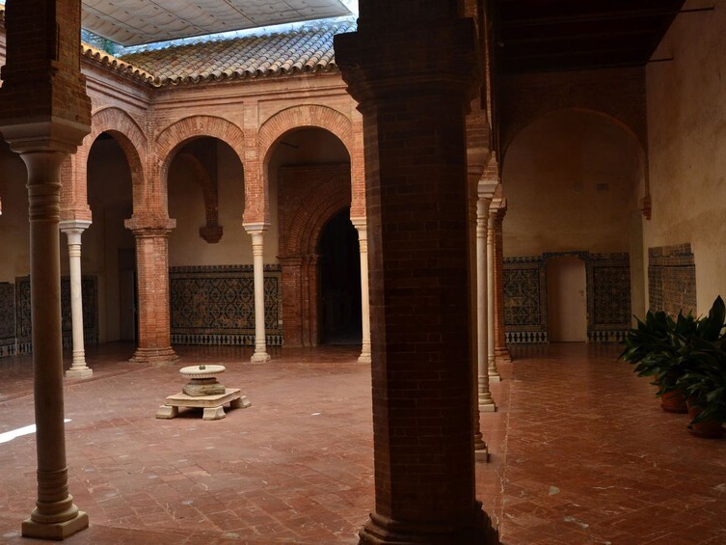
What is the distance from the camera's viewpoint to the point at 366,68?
4.29 meters

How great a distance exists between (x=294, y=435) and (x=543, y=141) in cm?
1152

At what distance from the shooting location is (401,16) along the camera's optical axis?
13.9 ft

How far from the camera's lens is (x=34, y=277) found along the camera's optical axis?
5416 mm

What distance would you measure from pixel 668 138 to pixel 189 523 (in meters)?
11.0

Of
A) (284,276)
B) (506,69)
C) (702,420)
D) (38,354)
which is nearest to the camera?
(38,354)

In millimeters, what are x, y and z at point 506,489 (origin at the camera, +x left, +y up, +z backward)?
(-1152, -1743, -6220)

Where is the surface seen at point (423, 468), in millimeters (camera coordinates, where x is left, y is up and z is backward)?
(-339, -1094, -4314)

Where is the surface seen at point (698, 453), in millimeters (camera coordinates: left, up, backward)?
(-3178, -1718, -7399)

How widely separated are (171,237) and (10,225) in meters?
4.29

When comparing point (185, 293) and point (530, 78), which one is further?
point (185, 293)

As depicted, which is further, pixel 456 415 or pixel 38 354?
pixel 38 354

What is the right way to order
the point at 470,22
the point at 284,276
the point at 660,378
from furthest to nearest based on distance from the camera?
the point at 284,276 → the point at 660,378 → the point at 470,22

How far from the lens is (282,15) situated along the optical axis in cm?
1804

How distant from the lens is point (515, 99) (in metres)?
15.6

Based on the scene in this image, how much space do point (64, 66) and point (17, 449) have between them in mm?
4644

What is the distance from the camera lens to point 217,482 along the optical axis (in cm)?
670

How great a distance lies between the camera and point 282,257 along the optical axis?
1888 cm

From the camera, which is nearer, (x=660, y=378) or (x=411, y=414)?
(x=411, y=414)

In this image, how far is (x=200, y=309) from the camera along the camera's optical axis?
65.5 ft

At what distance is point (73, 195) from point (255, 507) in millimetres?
9872

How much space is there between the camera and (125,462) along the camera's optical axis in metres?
7.54

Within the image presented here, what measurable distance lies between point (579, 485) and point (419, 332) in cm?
286
